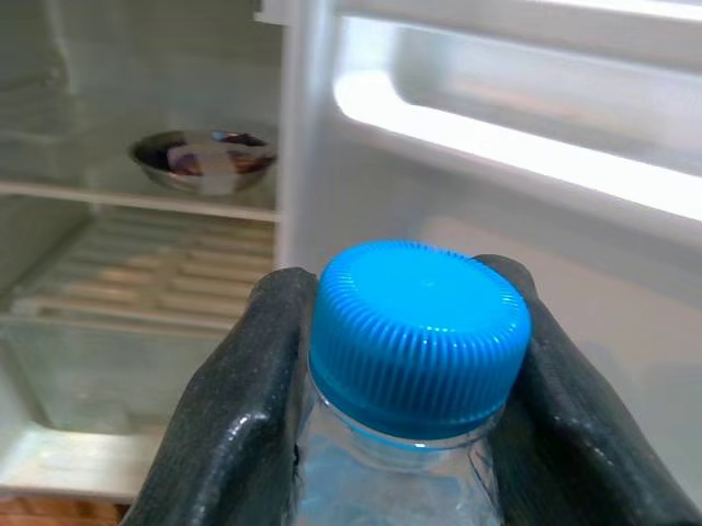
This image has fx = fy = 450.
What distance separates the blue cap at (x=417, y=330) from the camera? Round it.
I'd estimate 6 centimetres.
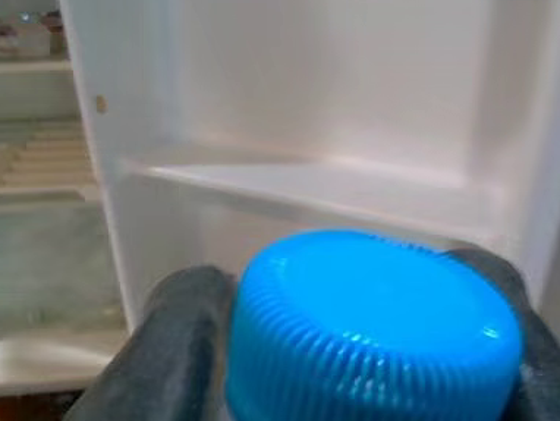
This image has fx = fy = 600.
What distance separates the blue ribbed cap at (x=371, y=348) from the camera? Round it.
I'd estimate 6 centimetres.
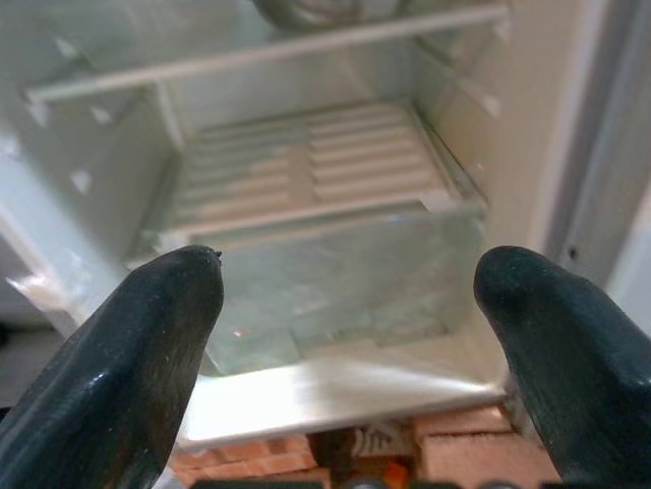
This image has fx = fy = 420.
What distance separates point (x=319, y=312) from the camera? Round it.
I'd estimate 52 centimetres.
